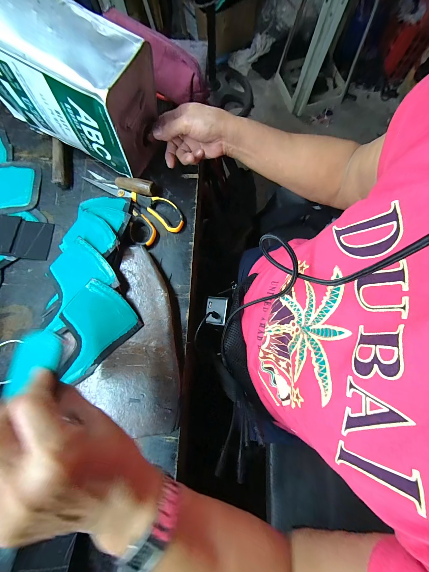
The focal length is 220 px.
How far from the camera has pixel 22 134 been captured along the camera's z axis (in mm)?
416

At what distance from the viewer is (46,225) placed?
0.375 meters

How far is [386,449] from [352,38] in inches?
72.05

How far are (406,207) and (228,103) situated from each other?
1530mm

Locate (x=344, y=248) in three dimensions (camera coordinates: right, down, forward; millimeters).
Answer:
(120, -35, 201)

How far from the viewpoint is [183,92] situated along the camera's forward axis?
39.0 centimetres

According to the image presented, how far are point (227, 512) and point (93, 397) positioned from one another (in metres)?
0.209

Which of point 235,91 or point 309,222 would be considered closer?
point 309,222

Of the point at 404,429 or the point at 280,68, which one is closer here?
the point at 404,429

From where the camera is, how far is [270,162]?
0.340 m

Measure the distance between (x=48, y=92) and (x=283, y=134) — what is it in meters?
0.318

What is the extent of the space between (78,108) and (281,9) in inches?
66.78

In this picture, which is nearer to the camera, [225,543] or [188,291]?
[225,543]

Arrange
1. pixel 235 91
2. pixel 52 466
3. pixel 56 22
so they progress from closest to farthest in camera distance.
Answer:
pixel 52 466
pixel 56 22
pixel 235 91

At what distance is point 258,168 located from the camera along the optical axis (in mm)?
355

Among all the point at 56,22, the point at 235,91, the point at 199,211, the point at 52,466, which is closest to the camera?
the point at 52,466

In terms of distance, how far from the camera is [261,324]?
293mm

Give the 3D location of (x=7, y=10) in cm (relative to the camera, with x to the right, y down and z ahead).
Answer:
(-22.8, -30.4, 24.0)

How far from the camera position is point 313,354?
0.670ft

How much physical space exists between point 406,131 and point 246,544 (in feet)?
1.303

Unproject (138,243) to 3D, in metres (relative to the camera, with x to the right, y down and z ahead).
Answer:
(-0.125, -0.070, 0.357)

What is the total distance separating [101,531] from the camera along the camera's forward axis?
157mm

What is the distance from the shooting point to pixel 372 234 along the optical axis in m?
0.183
